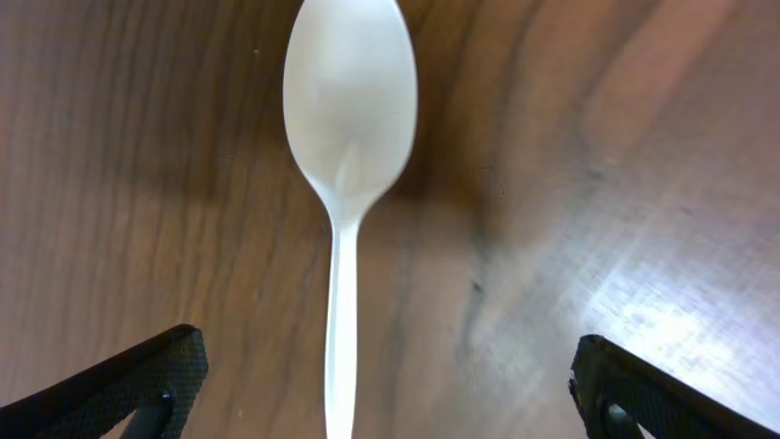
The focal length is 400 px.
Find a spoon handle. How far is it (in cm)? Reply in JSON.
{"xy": [343, 299], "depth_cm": 13.6}
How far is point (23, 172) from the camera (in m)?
0.140
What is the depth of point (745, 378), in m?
0.125
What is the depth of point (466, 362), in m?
0.138
